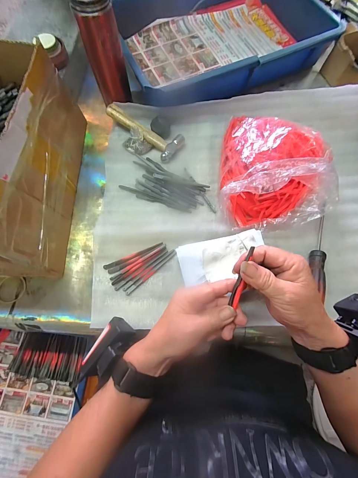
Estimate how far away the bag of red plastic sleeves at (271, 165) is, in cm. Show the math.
Edges: (219, 177), (337, 177)
Real size parallel to the image plane ≈ 19.3 cm
Size in pixels = 337 − 219 = 118 px
Focal length ≈ 220 px
Distance = focal length × real size ÷ size in pixels = 220 × 19.3 ÷ 118 = 36.0 cm
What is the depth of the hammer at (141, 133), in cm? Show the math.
Edges: (111, 104), (173, 157)
Real size parallel to the image plane ≈ 15.9 cm
Size in pixels = √((173 − 111)² + (157 − 104)²) = 82 px
Distance = focal length × real size ÷ size in pixels = 220 × 15.9 ÷ 82 = 42.7 cm
